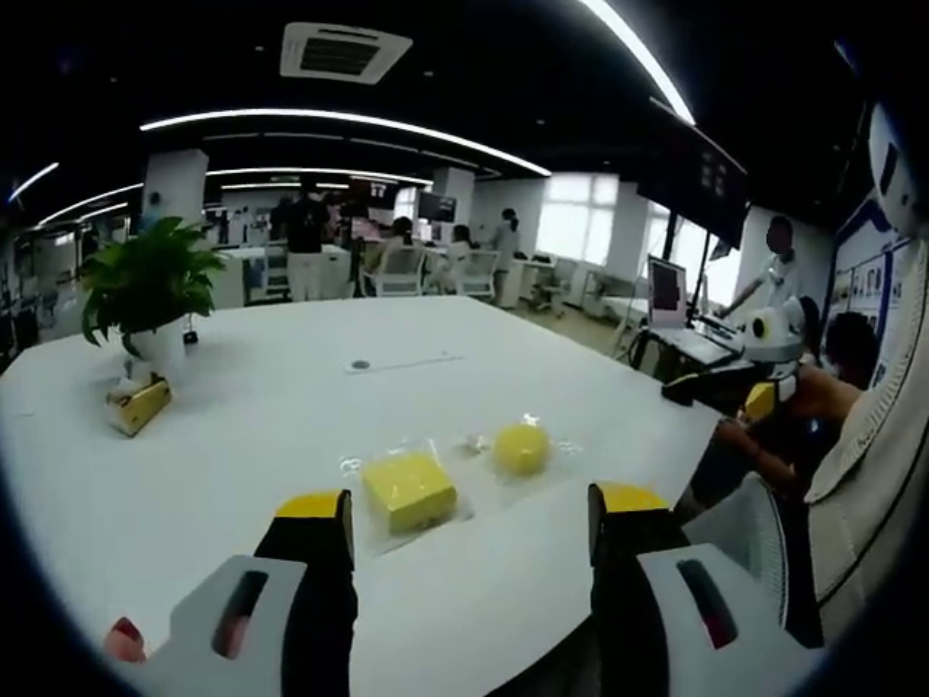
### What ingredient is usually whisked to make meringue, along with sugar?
Egg whites

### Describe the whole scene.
A two-jawed gripper reaches over a white table in a busy office with a dark ceiling and long strip lights. On the table are some yellow items in clear plastic and some greenery. People are sitting and standing in the background near desks, chairs and screens.

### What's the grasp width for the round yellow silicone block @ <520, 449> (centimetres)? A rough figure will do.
about 8 cm

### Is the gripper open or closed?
It's open.

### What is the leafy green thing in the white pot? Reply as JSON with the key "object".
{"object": "potted plant"}

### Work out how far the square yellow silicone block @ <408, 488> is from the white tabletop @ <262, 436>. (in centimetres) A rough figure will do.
about 25 cm

